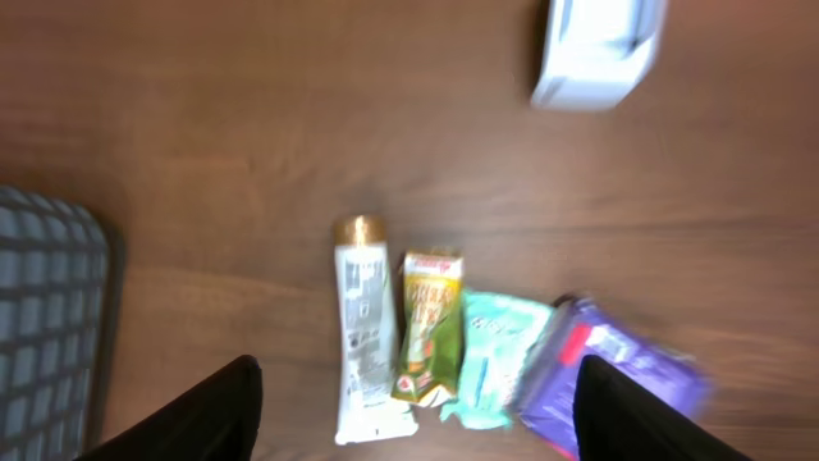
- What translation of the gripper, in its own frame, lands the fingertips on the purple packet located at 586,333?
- 15.2cm right, 16.4cm down, 21.2cm forward
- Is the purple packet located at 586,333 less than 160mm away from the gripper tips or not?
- No
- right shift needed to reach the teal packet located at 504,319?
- Yes
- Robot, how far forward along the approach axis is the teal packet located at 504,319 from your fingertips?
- 24.1cm
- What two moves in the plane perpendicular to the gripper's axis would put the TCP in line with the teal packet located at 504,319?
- 8.8cm right, 17.1cm down
